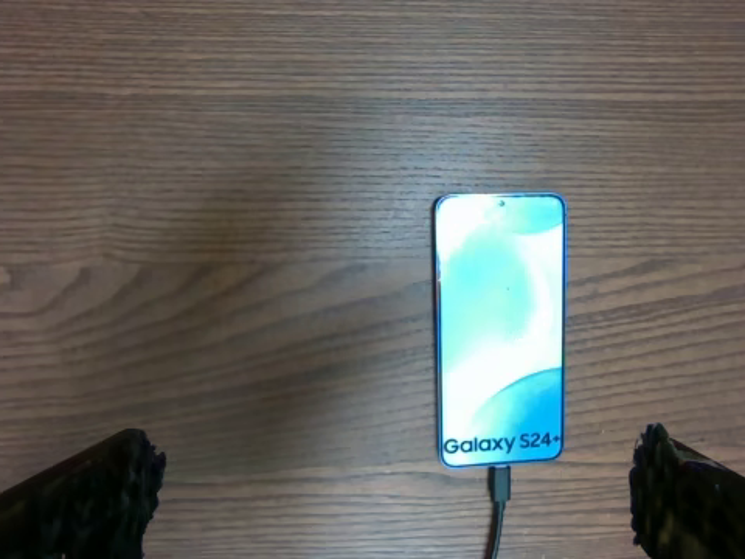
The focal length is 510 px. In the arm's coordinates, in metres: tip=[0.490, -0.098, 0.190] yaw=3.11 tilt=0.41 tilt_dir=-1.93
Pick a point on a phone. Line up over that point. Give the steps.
Phone: pixel (498, 230)
Spot straight below the gripper: (352, 316)
Gap right in the picture ≈ 0.082 m
Gap up in the picture ≈ 0.049 m
Picture right, in the arm's axes = (cos(yaw), sin(yaw)) = (cos(3.11), sin(3.11)) = (-1.000, 0.032)
Picture up, in the arm's axes = (-sin(yaw), cos(yaw)) = (-0.032, -1.000)
Move = gap right · picture right + gap up · picture up = 0.082 · (-1.000, 0.032) + 0.049 · (-0.032, -1.000) = (-0.084, -0.046) m
Goal = tip + move = (0.490, -0.098) + (-0.084, -0.046) = (0.406, -0.144) m
Length of the move = √((-0.084)² + (-0.046)²) = 0.096 m
Lined up before the move (within 0.02 m)? 0.096 ≥ 0.02, so no
